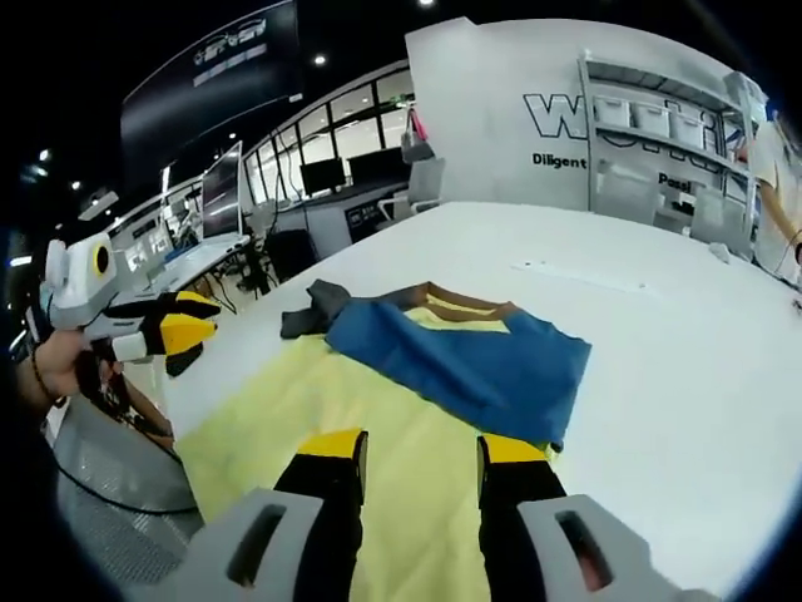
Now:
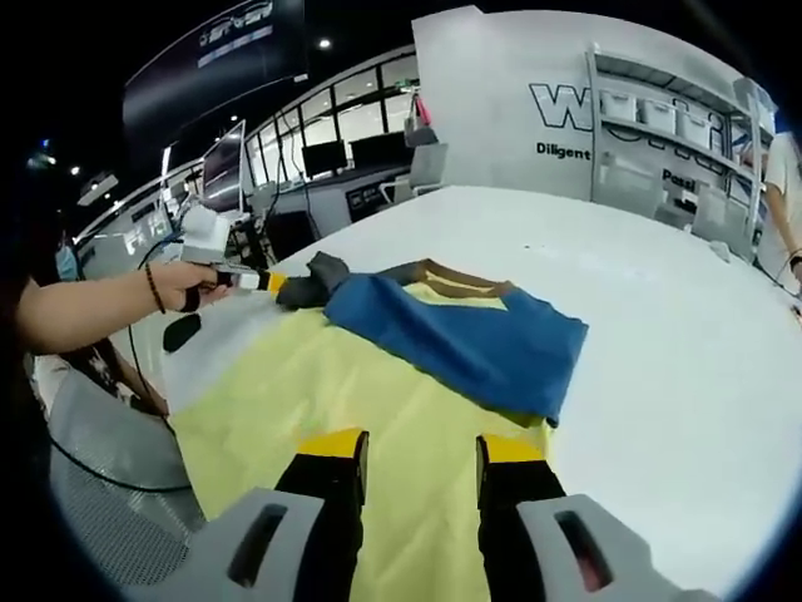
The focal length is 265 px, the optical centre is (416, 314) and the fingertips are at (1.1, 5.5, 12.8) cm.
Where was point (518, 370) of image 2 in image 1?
[521, 395]
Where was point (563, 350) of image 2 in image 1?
[566, 372]
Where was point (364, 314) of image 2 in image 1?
[365, 340]
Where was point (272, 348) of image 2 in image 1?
[275, 374]
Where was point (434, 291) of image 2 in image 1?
[435, 315]
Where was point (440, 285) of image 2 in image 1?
[441, 309]
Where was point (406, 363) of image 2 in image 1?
[409, 390]
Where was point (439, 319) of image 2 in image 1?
[441, 344]
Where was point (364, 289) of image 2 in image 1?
[365, 314]
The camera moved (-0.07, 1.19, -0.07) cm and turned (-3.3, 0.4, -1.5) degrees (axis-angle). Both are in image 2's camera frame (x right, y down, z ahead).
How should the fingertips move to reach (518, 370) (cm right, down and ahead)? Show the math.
In image 1: (521, 395)
Lens distortion: too large to triangulate
Depth ~ 22.5 cm
Right of the camera ~ 9.3 cm
Down from the camera ~ 5.1 cm
From the fingertips = (right, down, depth) - fingertips = (9.3, 5.1, 22.5) - (1.1, 5.5, 12.8) = (8.2, -0.4, 9.7) cm
Between the fingers? no
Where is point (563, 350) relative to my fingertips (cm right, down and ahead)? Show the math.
In image 1: (566, 372)
Lens distortion: too large to triangulate
Depth ~ 23.1 cm
Right of the camera ~ 14.5 cm
Down from the camera ~ 3.5 cm
From the fingertips = (right, down, depth) - fingertips = (14.5, 3.5, 23.1) - (1.1, 5.5, 12.8) = (13.4, -2.0, 10.3) cm
Between the fingers? no
